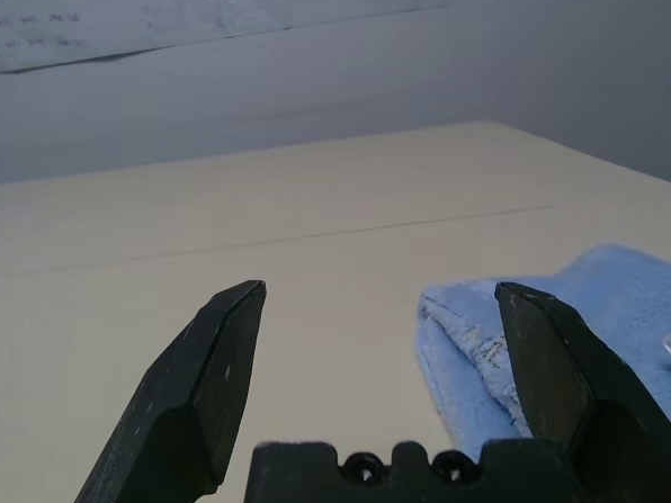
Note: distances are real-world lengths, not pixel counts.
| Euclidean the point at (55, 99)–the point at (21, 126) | 0.137 meters |
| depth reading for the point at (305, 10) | 1.146 meters |
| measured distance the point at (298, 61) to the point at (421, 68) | 0.331 meters |
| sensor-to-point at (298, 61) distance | 1.193 meters |
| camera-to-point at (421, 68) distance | 1.199 meters |
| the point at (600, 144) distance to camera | 1.270 meters |
